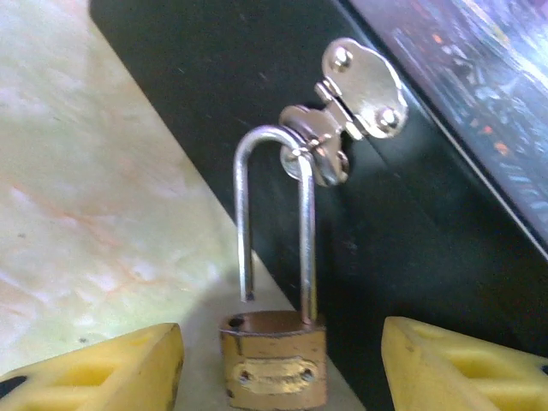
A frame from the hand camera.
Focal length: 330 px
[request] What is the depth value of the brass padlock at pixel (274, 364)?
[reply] 86 mm.
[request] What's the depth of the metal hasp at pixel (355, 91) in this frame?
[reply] 79 mm.
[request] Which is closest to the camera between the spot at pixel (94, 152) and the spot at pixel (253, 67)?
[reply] The spot at pixel (253, 67).
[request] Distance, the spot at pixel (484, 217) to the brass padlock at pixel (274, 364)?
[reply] 62 mm.
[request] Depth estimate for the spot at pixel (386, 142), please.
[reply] 80 mm.
